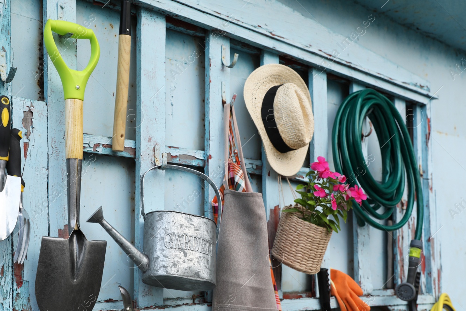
Report the depth value at the green handled shovel. Report lengths in meters. Return JSON. Answer: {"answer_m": 1.56}
Report the depth value at the spot at <218, 203>. Report lengths in meters. Return JSON. Answer: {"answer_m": 1.80}
Report the depth value at the stainless hand trowel seen at <0, 181>. Report lengths in meters. Return JSON. Answer: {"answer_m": 1.48}
Report the depth value at the galvanized watering can. Report lengths in meters. Return JSON. Answer: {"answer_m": 1.61}
